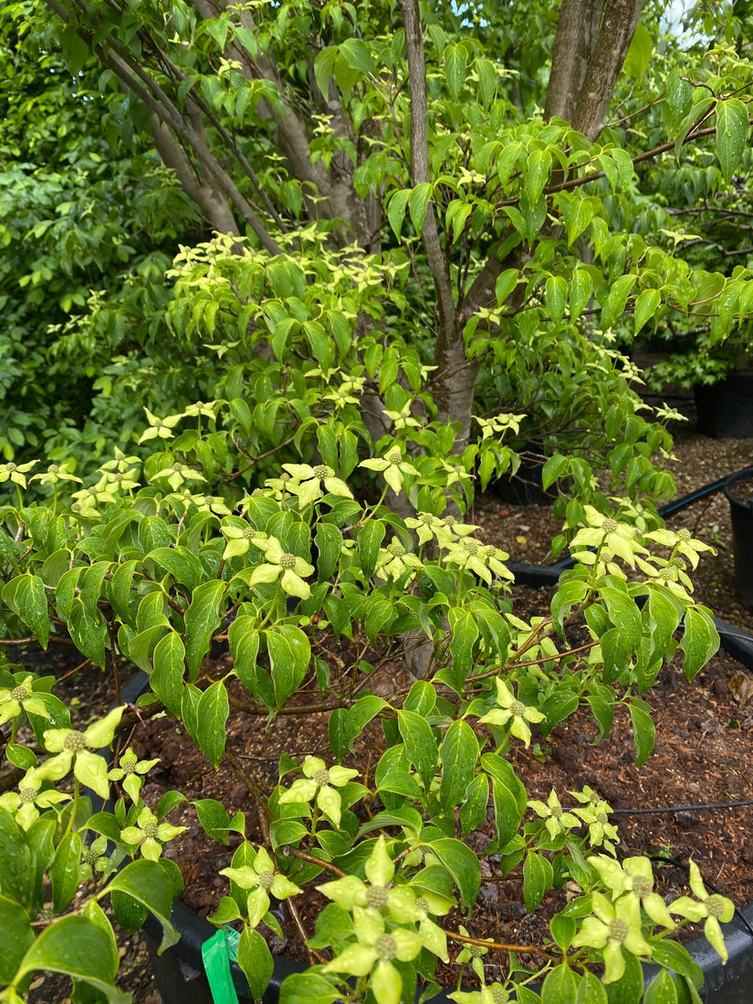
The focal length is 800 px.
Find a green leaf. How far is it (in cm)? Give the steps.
Pixel: (203, 622)
Opposite edges: (192, 680), (213, 580)
Apparent size = √((213 − 192)² + (680 − 580)²) = 102 px
True size ≈ 8.5 cm
Depth = focal length × true size ÷ apparent size = 800 × 8.5 ÷ 102 = 66.7 cm
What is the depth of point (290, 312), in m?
0.987
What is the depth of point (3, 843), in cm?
56.4
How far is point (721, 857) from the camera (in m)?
0.954
